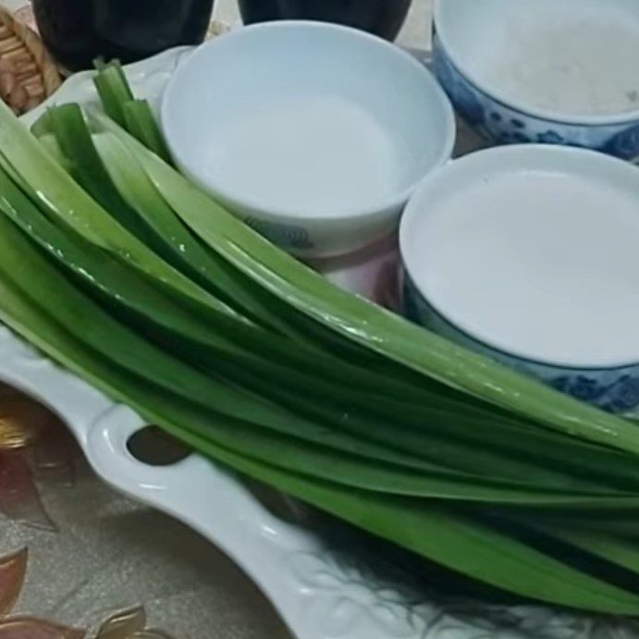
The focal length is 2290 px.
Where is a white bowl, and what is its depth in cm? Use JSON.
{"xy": [309, 132], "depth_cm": 90.5}
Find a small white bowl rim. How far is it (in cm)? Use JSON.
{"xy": [341, 31], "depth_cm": 91.8}
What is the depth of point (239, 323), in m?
0.80
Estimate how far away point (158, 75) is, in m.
0.91
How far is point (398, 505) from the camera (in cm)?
79.1
